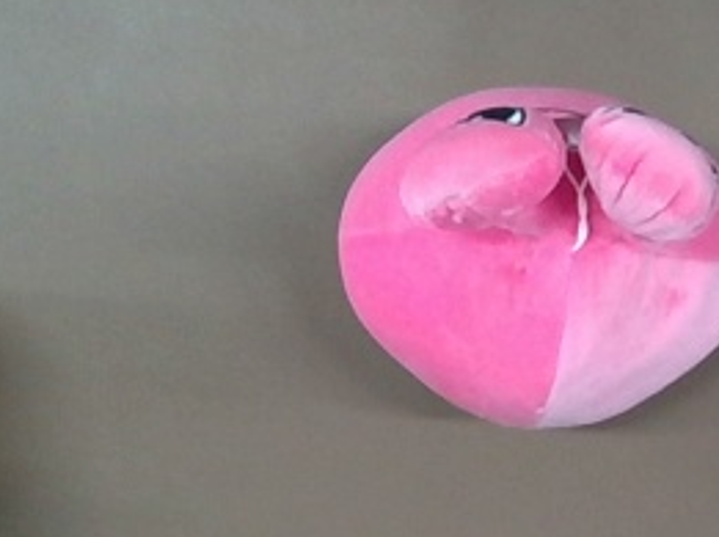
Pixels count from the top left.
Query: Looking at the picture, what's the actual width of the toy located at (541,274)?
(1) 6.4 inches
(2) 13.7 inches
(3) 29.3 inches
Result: (1)
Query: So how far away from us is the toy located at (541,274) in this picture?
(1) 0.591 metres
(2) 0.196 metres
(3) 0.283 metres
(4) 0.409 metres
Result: (4)
